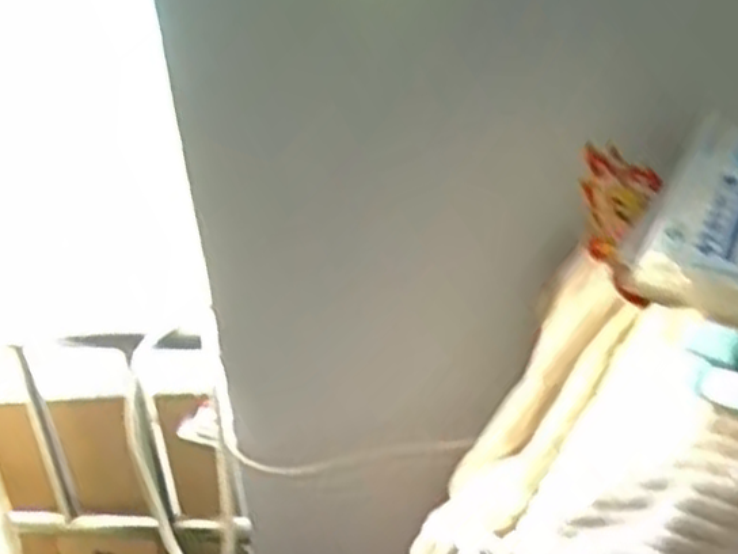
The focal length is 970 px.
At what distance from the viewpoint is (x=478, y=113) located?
947 mm

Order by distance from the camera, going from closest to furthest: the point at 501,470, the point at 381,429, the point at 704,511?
the point at 704,511, the point at 501,470, the point at 381,429

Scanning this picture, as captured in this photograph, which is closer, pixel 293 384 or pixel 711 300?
pixel 711 300

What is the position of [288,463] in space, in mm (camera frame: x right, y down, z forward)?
(-90, 208, 1081)

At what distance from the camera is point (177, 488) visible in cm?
115.4

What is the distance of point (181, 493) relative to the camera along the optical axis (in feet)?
3.799

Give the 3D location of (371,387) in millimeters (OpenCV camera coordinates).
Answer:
(2, 125, 1091)

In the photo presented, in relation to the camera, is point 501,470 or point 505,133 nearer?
point 501,470

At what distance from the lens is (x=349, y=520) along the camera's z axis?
3.902ft

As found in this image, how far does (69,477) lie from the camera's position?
128.0 cm

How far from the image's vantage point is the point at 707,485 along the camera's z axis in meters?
0.553

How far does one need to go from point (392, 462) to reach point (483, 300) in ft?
0.748

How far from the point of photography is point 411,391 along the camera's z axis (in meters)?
1.108

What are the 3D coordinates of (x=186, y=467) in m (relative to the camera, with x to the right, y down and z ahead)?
(-0.215, 0.225, 1.144)

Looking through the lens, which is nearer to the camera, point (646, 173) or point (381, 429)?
point (646, 173)

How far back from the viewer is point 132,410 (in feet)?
3.483

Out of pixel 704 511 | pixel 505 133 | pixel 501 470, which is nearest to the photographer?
pixel 704 511

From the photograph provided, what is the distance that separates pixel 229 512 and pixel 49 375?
0.873 feet

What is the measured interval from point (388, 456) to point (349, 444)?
6.2cm

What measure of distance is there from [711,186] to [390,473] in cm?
61.9

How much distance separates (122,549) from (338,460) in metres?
0.333

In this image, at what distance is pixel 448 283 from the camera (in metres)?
1.063

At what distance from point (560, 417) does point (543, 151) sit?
0.351 metres
